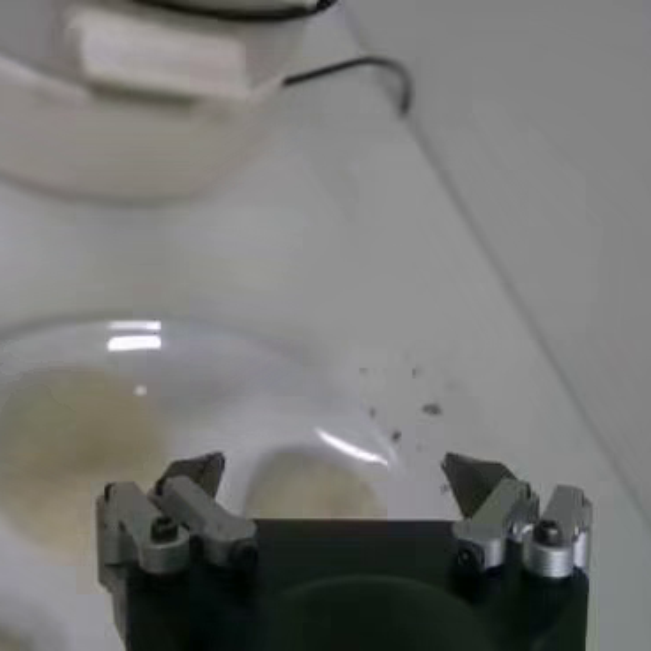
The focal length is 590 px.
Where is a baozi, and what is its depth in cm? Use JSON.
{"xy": [306, 487], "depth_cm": 33.0}
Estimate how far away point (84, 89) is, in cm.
30.4
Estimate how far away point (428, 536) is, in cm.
16.0
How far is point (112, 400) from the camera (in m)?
0.302
